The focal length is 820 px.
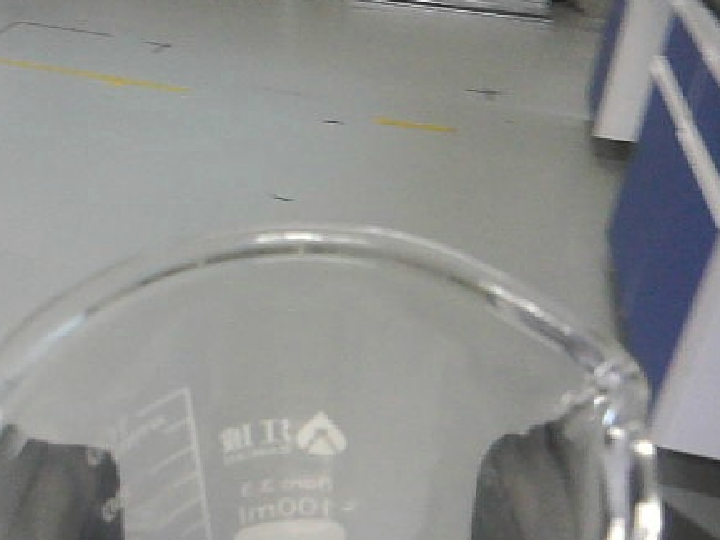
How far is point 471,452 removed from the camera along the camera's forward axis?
0.370 ft

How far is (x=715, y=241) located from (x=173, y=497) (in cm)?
135.5

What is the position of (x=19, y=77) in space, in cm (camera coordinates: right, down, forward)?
(-121.3, -68.8, 287.1)

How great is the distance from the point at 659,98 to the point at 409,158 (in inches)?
35.97

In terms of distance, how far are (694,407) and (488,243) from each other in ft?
2.84

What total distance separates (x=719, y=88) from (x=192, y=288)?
4.917 ft

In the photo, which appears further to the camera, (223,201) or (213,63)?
(213,63)

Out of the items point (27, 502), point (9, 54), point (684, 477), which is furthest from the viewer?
point (9, 54)

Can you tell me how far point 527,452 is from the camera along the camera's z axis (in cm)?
10.7

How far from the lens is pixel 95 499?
0.10m

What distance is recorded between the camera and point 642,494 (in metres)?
0.09

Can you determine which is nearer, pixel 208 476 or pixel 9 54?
pixel 208 476

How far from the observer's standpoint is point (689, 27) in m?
1.71

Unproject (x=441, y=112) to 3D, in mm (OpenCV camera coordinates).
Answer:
(292, -573, 3016)

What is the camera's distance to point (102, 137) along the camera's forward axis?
2530mm

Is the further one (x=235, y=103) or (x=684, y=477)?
(x=235, y=103)

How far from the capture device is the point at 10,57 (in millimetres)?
3022

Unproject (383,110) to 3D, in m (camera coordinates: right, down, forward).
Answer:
(0.082, -0.574, 2.972)

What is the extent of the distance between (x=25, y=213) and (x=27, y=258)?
225mm

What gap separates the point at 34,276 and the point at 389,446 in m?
1.89

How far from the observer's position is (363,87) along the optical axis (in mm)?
3146

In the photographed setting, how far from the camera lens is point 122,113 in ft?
8.84

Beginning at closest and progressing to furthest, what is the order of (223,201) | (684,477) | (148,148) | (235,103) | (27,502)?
(27,502)
(684,477)
(223,201)
(148,148)
(235,103)
